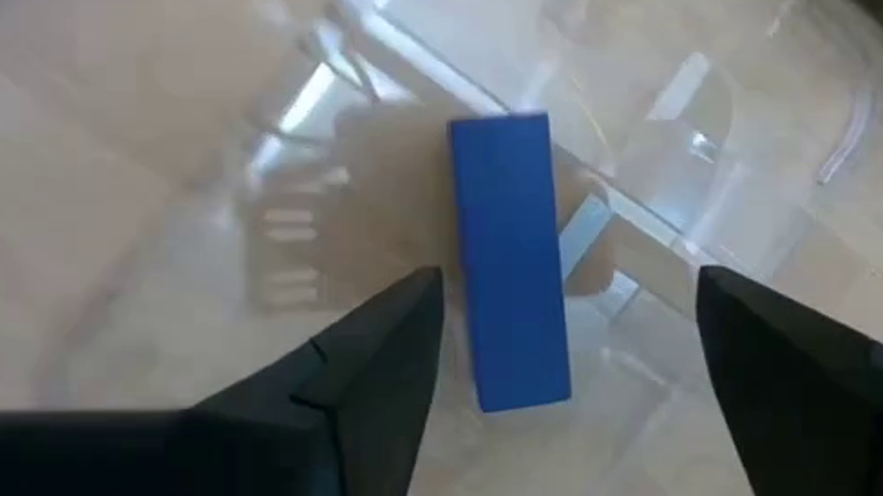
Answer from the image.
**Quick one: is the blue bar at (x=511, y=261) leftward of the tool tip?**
yep

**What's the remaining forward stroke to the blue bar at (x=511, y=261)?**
approximately 3.3 cm

